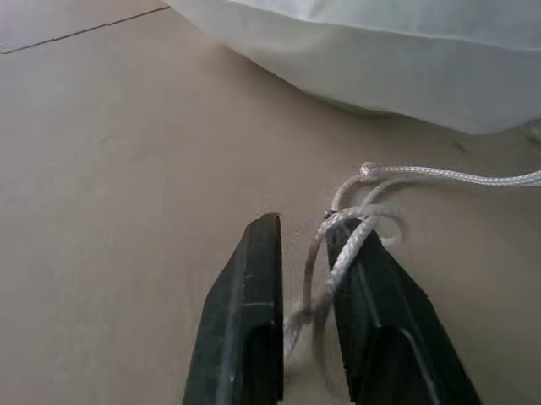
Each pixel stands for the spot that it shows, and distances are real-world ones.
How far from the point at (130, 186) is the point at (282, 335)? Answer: My estimate is 9.1 centimetres.
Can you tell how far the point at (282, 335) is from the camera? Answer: 6.2 centimetres, roughly.
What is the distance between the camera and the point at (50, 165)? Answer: Its depth is about 13.1 centimetres.
